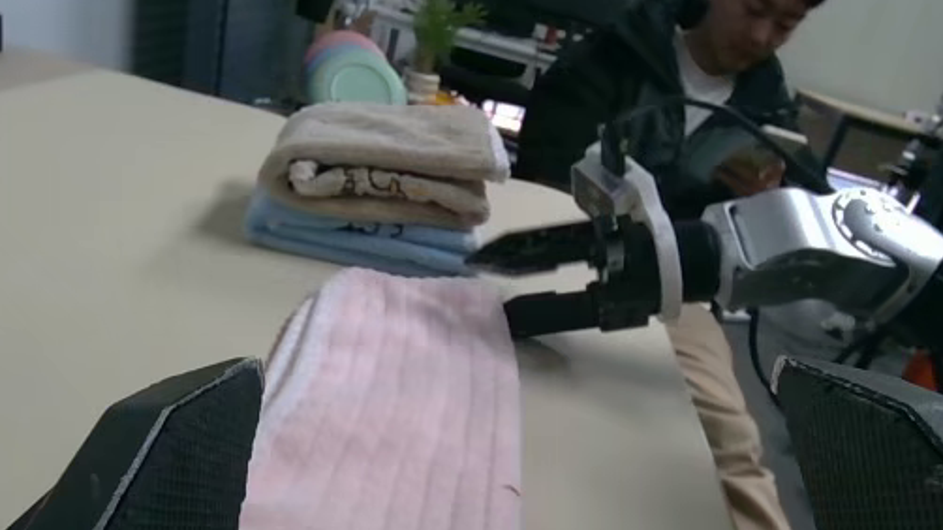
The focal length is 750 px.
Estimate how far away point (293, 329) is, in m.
0.39
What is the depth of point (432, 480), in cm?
31.0
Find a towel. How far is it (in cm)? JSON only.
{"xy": [440, 145], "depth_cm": 49.7}
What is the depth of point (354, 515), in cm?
27.1
